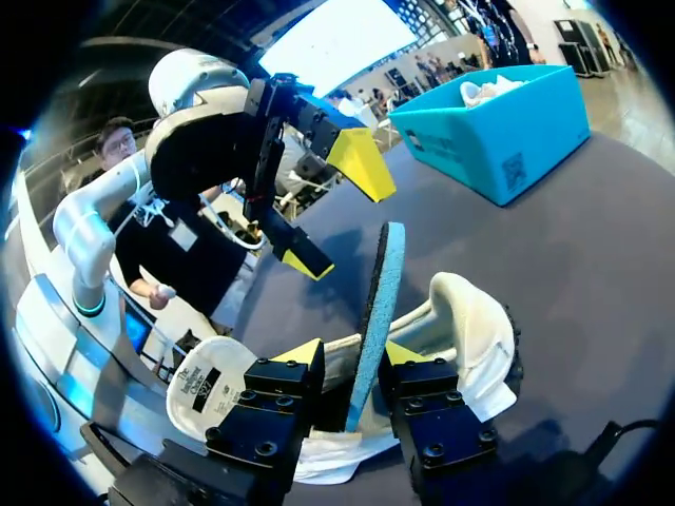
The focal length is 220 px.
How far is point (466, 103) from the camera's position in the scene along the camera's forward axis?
1.234 feet

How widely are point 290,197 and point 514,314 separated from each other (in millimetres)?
3898

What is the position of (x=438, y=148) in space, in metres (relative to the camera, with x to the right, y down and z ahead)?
(0.151, -0.196, 0.335)

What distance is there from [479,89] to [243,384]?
65.3 centimetres

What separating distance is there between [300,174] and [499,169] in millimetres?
2678

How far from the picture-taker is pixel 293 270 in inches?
20.75

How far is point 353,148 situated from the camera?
9.5 cm

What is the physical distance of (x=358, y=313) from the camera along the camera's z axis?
29.7 centimetres

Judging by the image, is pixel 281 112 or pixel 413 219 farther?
pixel 413 219

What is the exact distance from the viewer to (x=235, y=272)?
0.818 m

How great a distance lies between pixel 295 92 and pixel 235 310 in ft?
2.811

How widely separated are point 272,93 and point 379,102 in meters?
5.600

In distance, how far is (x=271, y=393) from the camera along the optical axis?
0.069 metres

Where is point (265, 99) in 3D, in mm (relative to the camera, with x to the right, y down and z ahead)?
(-52, -95, 99)

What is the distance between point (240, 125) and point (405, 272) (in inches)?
9.99

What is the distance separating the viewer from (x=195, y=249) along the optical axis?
2.290 feet

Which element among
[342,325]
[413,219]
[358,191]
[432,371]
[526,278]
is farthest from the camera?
[358,191]

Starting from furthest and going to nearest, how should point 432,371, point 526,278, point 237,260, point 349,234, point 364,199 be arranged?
point 237,260
point 364,199
point 349,234
point 526,278
point 432,371

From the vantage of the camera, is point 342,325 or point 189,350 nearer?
point 342,325

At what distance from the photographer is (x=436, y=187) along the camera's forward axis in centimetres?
38.5

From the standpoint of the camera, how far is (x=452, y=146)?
10.86 inches

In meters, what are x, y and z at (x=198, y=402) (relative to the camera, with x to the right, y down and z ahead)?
(-0.101, 0.094, 0.097)

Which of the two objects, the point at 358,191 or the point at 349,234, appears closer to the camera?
the point at 349,234
